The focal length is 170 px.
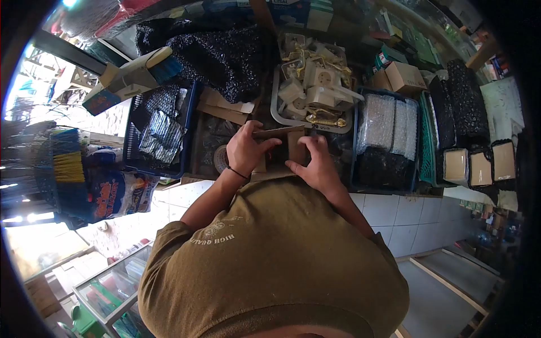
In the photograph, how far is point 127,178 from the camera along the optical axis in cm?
49.1

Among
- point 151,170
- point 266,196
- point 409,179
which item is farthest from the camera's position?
point 151,170

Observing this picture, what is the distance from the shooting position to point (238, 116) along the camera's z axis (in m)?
0.481

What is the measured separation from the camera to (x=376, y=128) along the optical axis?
0.376 m

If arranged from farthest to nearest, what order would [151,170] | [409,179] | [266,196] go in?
[151,170]
[409,179]
[266,196]

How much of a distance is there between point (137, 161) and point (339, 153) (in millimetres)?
711

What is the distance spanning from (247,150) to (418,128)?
0.496m

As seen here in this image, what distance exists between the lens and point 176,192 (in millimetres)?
1294

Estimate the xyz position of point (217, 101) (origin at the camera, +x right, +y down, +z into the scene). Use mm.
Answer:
(-140, -210, 475)

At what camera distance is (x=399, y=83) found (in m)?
0.318

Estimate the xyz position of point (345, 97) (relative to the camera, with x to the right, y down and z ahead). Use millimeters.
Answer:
(211, -194, 382)

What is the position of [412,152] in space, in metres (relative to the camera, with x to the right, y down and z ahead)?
(0.422, -0.056, 0.354)

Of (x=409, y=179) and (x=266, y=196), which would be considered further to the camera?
(x=409, y=179)

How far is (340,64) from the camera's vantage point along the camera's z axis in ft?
1.403

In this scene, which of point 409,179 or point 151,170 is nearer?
point 409,179

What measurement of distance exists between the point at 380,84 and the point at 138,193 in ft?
3.167

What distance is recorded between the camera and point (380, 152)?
1.278ft

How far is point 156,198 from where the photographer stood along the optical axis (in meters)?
1.341

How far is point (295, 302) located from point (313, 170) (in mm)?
254

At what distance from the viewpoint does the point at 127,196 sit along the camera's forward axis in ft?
1.686

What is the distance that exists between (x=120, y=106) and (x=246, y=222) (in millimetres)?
2313

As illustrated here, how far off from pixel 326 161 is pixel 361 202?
46.61 inches

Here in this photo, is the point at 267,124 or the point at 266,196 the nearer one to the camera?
the point at 266,196
